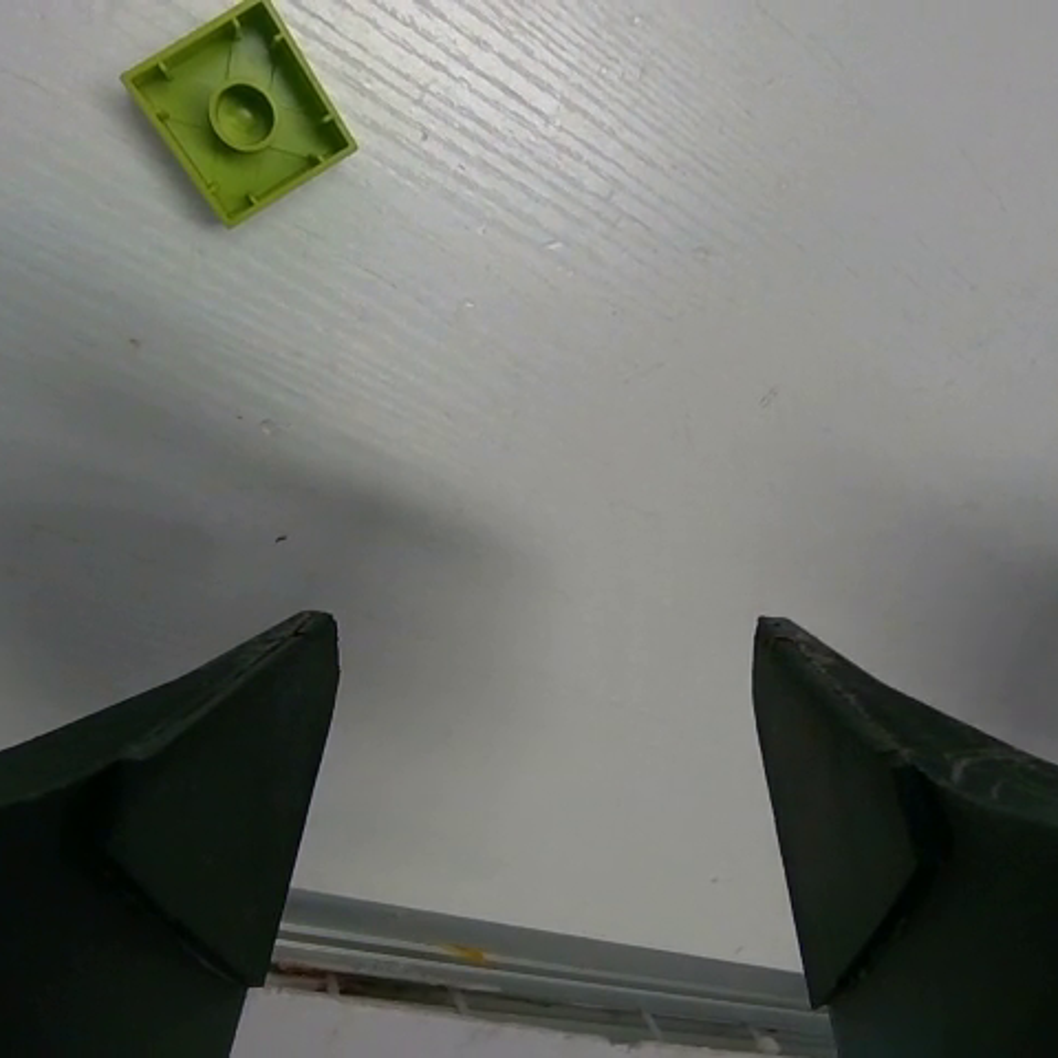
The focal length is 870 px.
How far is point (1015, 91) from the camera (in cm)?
25.1
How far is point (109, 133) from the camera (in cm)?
17.9
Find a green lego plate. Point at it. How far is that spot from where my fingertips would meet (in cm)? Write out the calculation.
Where the fingertips would meet: pixel (540, 635), depth ≈ 14.9 cm
Green lego plate: pixel (232, 98), depth ≈ 17.2 cm
Forward = object depth - fingertip depth = 17.2 - 14.9 = 2.3 cm
Right of the fingertips ≈ -6.3 cm
Down from the fingertips ≈ -10.5 cm
Straight-line distance = √(forward² + right² + down²) = √(2.3² + (-6.3)² + (-10.5)²) = 12.5 cm
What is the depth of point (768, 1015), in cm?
38.8
